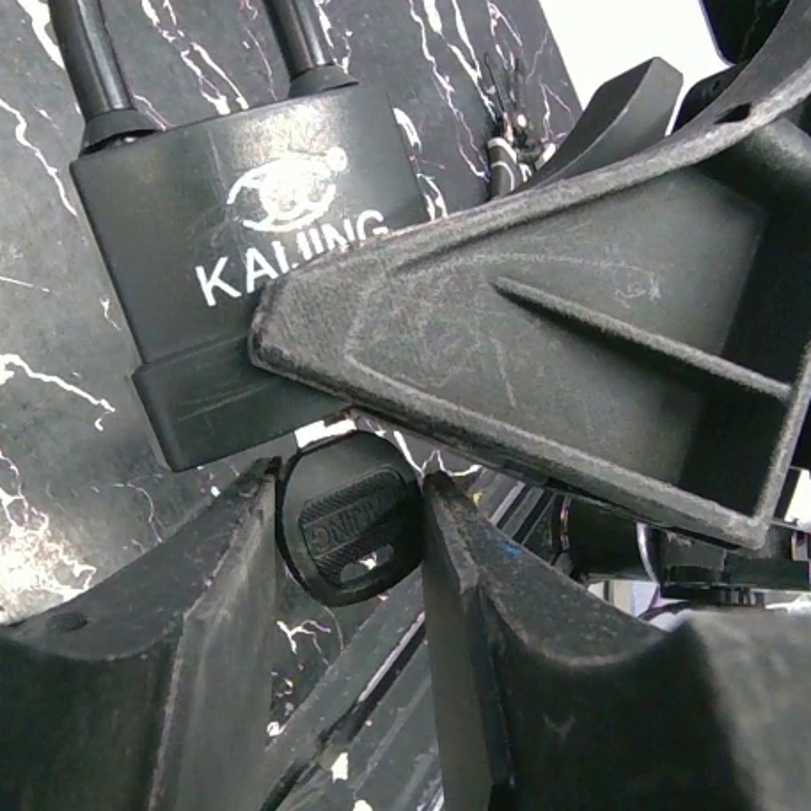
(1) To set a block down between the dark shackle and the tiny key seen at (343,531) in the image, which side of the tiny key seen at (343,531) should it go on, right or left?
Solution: left
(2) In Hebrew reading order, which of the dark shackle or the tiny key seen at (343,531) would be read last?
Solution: the dark shackle
